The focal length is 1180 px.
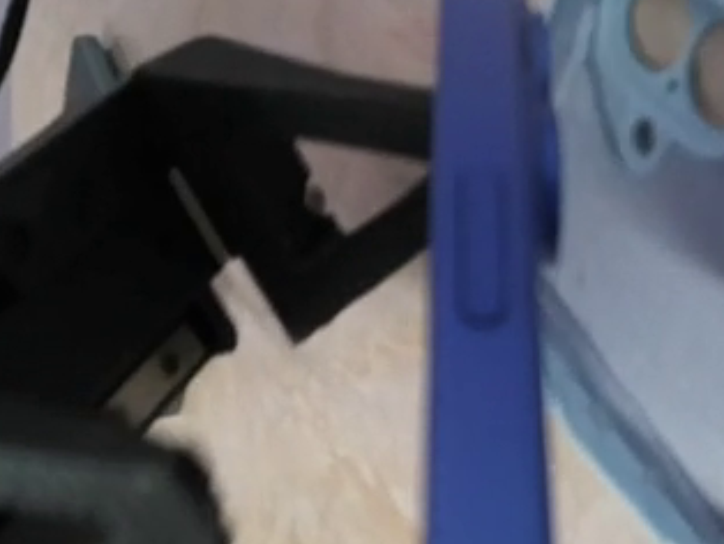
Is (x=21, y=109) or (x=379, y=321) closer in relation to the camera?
(x=379, y=321)

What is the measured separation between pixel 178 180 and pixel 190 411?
16.5 cm

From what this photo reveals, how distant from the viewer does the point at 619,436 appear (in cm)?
19.6

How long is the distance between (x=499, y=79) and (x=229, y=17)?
0.254 metres

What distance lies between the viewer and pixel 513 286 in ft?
0.256

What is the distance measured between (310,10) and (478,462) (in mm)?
238

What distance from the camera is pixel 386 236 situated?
23.2cm

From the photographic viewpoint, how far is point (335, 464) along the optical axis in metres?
0.300

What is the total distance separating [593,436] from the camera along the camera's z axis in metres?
0.202

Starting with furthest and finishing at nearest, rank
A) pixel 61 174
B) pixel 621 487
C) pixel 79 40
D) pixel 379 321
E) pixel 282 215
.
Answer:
1. pixel 79 40
2. pixel 379 321
3. pixel 282 215
4. pixel 61 174
5. pixel 621 487

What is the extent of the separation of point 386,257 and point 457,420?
164 millimetres

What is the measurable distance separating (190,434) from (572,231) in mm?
231

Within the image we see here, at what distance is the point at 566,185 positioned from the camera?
205mm

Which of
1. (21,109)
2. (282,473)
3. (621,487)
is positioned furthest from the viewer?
(21,109)

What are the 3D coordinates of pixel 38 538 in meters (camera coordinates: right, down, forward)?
(-0.057, 0.046, 0.201)

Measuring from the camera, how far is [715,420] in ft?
0.579

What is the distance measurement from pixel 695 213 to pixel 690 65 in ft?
0.075

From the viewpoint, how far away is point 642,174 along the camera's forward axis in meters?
0.187

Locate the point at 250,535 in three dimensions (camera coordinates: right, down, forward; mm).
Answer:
(-35, 82, 361)

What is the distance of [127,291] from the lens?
239 millimetres

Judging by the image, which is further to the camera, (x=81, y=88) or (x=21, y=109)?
(x=21, y=109)

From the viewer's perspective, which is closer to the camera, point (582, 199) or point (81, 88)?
point (582, 199)

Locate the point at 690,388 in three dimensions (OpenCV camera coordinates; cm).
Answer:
(5.2, 1.9, 18.1)
